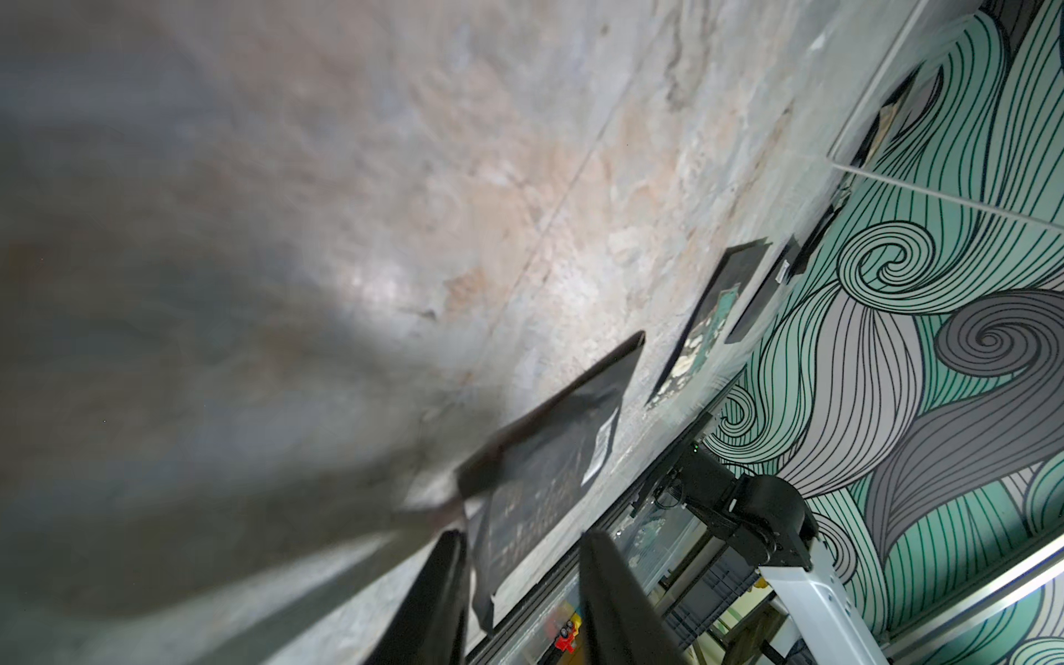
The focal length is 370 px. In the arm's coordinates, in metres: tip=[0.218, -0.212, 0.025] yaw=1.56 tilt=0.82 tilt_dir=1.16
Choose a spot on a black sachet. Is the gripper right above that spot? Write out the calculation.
Black sachet: at (553, 460)
Spot straight below the gripper: (496, 516)
Gap right in the picture ≈ 0.023 m
Gap up in the picture ≈ -0.003 m
Picture right, in the arm's axes = (cos(yaw), sin(yaw)) = (cos(1.56), sin(1.56)) = (0.011, 1.000)
Picture up, in the arm's axes = (-sin(yaw), cos(yaw)) = (-1.000, 0.011)
Move = gap right × picture right + gap up × picture up = 0.023 × (0.011, 1.000) + (-0.003) × (-1.000, 0.011) = (0.003, 0.023) m
Target = tip + move = (0.218, -0.212) + (0.003, 0.023) = (0.221, -0.189) m
Distance to move = √(0.003² + 0.023²) = 0.023 m
Lined up (within 0.02 m)? 0.023 ≥ 0.02, so no
